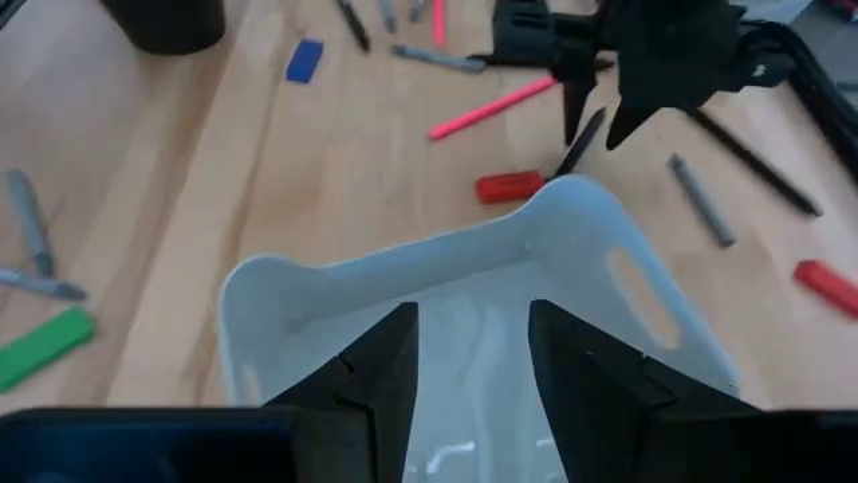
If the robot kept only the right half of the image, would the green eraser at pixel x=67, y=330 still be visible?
no
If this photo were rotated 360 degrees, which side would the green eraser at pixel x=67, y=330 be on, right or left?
left
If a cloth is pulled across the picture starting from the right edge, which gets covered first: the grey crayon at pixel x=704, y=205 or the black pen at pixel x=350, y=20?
the grey crayon
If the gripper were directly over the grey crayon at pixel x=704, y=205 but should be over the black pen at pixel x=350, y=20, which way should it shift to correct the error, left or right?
left
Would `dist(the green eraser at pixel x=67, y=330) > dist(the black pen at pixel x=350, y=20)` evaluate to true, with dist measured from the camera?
no
